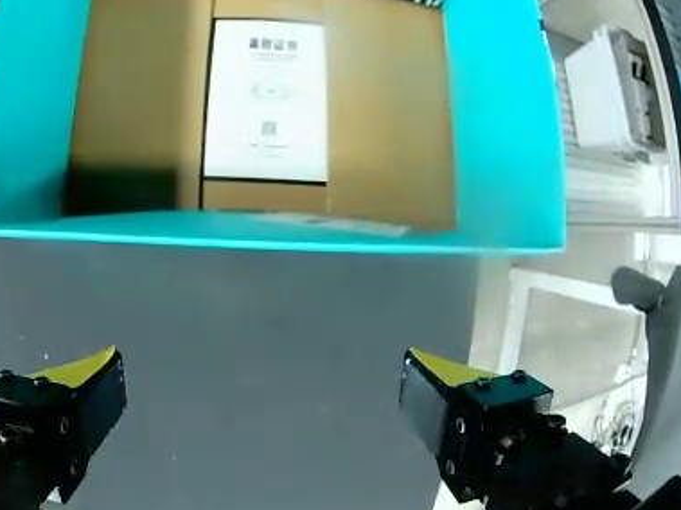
1. Roughly how far is point (561,259) from point (502,83) in the actual scene? Round it. Answer in a sentence.
Between point (561,259) and point (502,83), the distance is 114 cm.
2. In this picture, how far from the camera is point (358,128)? Round it. Answer in a sentence.
The range from the camera to point (358,128) is 35 cm.
3. How much depth separates point (502,83) from point (275,198)? Round it. Answer in a sentence.
The difference in camera distance, point (275,198) minus point (502,83), is 6 cm.
4. Let me know the depth of point (561,259). Round it. Answer in a sentence.
The estimated depth of point (561,259) from the camera is 119 cm.
5. Identify whichever of point (340,196) and point (15,178) lies farther from the camera. Answer in a sentence.
Of point (340,196) and point (15,178), the more distant from the viewpoint is point (340,196).
